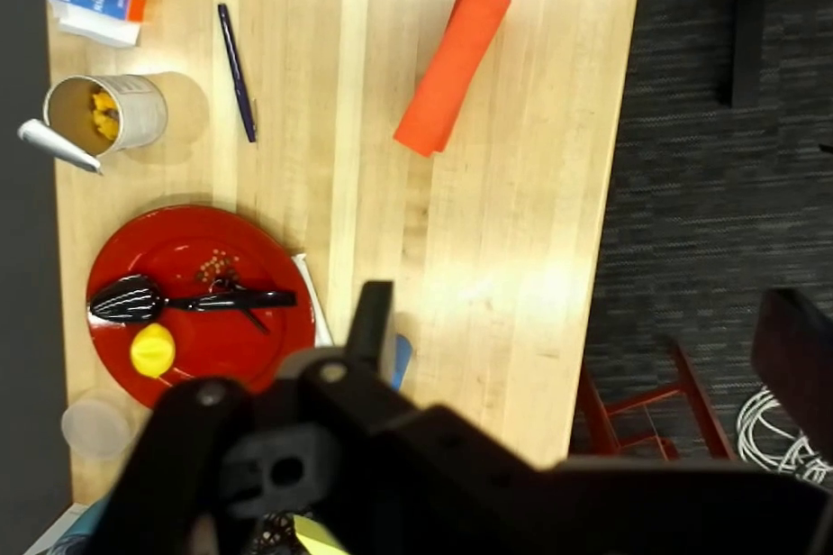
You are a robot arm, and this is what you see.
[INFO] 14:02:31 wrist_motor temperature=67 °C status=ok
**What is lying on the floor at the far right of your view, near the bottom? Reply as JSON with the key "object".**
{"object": "coiled white cable"}

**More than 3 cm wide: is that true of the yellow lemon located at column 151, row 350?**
yep

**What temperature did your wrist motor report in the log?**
67 °C

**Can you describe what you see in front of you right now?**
I'm looking down at a light wooden table with a red plate holding a black utensil and a small yellow object, next to an open cylindrical container with something orange-yellow inside. A dark pen-like object and a folded strip of orange-red material also lie on the table. To the right is a dark patterned floor with a coil of white cable, and dark parts that look like my gripper fill much of the bottom of the view.

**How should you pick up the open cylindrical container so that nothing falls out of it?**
Grip its sides gently and keep it level.

